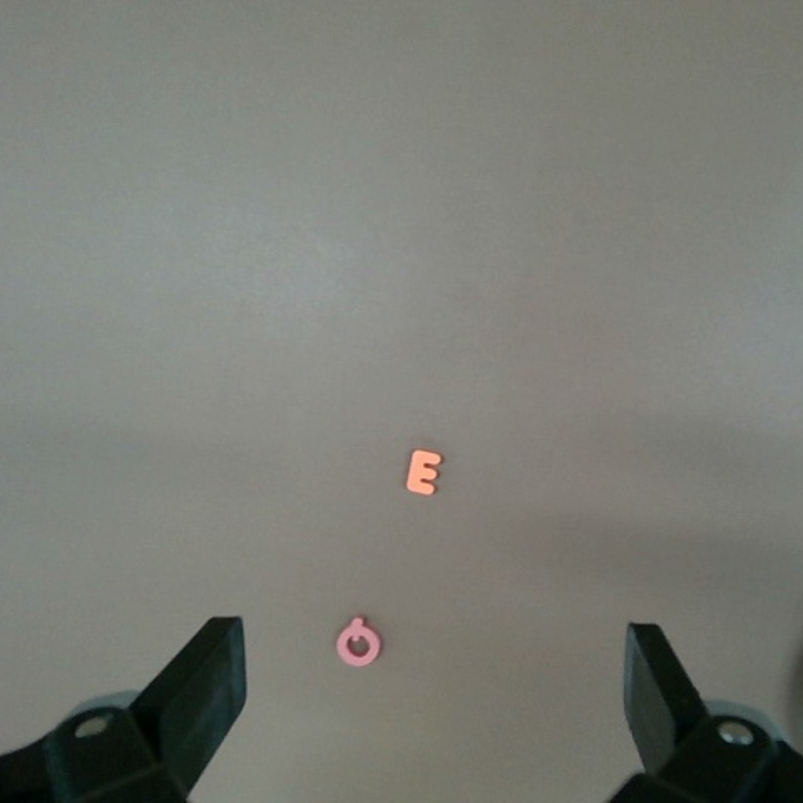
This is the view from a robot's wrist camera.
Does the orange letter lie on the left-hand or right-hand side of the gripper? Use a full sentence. Relative to the gripper, the orange letter is on the left.
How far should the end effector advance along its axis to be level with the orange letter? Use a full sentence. In the pointing direction, the distance still to close between the jaws and the orange letter is 32.4 cm.
